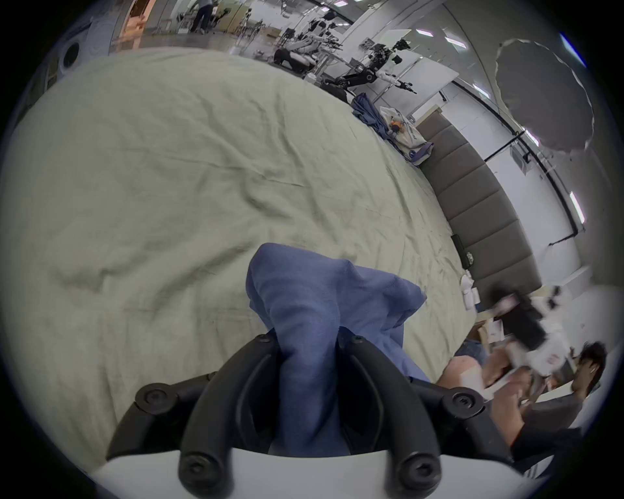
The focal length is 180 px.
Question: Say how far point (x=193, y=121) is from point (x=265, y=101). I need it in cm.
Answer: 21.4 cm

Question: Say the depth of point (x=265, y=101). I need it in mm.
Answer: 331 mm

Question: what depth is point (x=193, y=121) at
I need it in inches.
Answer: 7.8 in

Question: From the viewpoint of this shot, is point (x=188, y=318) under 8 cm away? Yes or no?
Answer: no

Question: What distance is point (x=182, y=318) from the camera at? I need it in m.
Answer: 0.118 m

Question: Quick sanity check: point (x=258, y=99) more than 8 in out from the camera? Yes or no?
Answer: yes

